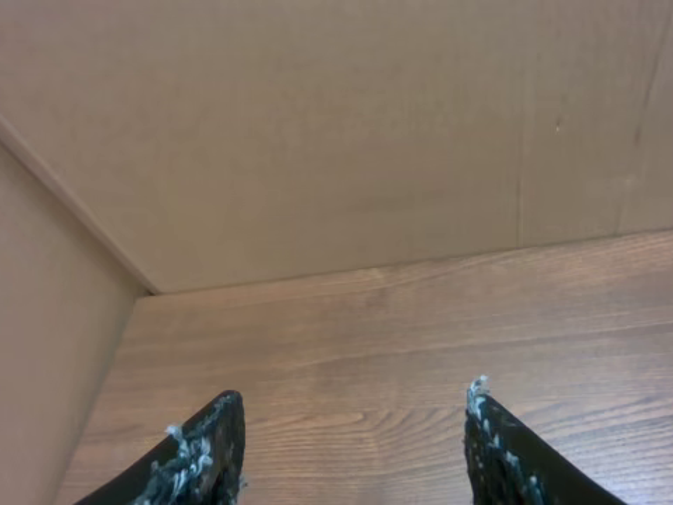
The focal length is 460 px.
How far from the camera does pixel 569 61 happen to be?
49.6 cm

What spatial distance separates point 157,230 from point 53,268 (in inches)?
7.02

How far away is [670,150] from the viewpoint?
57.1cm

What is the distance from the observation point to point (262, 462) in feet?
2.080

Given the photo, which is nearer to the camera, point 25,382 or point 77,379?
point 25,382

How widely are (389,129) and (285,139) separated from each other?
5.46 inches

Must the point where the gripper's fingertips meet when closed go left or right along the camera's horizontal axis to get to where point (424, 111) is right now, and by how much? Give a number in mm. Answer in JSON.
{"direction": "right", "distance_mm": 106}

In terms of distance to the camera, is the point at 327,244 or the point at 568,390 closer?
the point at 568,390

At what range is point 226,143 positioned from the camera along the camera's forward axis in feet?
2.063

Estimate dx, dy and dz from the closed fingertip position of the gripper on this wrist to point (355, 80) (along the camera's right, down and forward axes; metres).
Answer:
(0.019, -0.238, 0.445)

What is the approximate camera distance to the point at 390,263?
78.9 centimetres

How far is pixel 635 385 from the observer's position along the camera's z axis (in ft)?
1.802

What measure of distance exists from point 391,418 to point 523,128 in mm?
421

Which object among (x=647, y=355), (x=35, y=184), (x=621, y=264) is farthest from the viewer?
(x=35, y=184)

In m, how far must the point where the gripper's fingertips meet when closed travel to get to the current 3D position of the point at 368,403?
0.578

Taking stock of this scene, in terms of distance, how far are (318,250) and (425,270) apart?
0.600 feet

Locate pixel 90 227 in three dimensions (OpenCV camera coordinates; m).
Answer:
(-0.419, -0.042, 0.797)

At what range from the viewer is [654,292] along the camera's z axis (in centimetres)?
61.8

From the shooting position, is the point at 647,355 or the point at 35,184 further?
the point at 35,184

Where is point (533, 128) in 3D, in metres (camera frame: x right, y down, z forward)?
(0.251, -0.158, 0.565)

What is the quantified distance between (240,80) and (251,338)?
16.45 inches

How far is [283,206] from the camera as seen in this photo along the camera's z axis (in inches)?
27.98

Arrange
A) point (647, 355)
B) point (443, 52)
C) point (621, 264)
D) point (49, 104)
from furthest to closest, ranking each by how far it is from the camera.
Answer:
1. point (621, 264)
2. point (49, 104)
3. point (647, 355)
4. point (443, 52)

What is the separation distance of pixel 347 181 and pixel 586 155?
326 mm

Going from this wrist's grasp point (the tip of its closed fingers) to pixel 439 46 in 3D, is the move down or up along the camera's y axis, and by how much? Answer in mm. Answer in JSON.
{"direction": "up", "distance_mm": 262}

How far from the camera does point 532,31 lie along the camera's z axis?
0.477m

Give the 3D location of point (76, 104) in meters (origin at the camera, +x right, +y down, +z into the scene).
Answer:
(-0.337, -0.192, 0.605)
